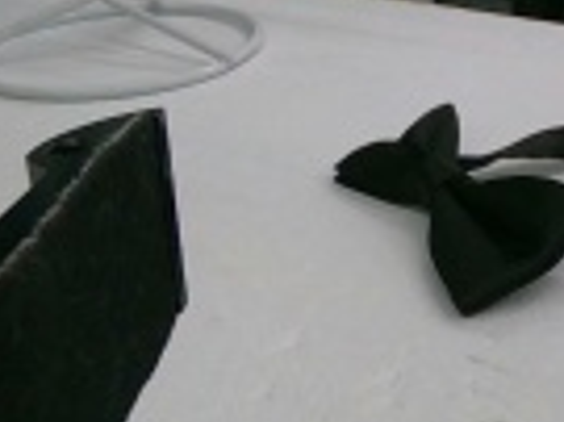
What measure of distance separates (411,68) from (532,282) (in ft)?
0.63

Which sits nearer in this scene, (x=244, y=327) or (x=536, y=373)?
(x=536, y=373)

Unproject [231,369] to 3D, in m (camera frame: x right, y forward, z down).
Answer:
(-0.011, 0.226, 0.037)

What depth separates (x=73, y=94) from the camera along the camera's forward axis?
0.40 metres

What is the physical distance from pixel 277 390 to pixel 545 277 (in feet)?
0.26

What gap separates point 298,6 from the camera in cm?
51.3

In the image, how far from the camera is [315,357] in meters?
0.23

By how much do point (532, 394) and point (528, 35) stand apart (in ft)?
0.89

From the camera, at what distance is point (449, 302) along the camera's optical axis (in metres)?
0.24

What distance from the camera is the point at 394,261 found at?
0.26m

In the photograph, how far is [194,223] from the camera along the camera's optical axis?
0.29 metres

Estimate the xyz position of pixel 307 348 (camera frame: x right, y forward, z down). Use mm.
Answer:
(7, 230, 33)

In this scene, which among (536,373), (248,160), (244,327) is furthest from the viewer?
(248,160)

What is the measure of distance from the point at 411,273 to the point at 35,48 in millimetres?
285

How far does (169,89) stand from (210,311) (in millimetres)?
174

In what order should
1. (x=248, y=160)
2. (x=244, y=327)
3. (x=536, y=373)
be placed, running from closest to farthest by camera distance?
(x=536, y=373), (x=244, y=327), (x=248, y=160)

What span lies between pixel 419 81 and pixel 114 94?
0.13 m

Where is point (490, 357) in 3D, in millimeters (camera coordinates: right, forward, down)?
(51, 218, 35)

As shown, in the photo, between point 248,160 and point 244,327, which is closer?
point 244,327

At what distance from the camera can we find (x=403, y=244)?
0.884ft

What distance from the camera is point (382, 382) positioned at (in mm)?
215

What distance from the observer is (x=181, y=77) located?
0.41 m
